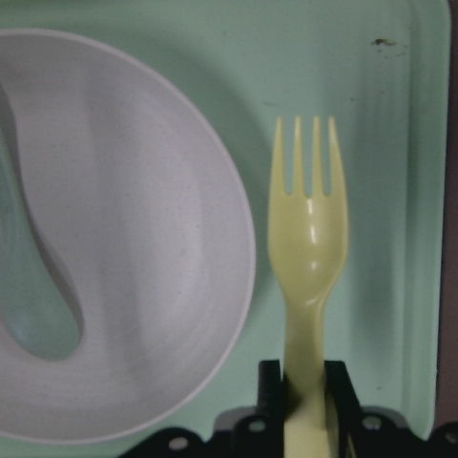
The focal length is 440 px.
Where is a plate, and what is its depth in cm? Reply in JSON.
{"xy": [136, 199], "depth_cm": 22.3}
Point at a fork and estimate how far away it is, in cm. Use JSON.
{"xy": [306, 223], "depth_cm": 15.7}
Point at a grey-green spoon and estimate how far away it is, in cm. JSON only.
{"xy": [39, 319], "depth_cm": 23.0}
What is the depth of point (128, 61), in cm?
19.1
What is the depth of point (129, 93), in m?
0.21
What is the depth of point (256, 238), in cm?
23.0
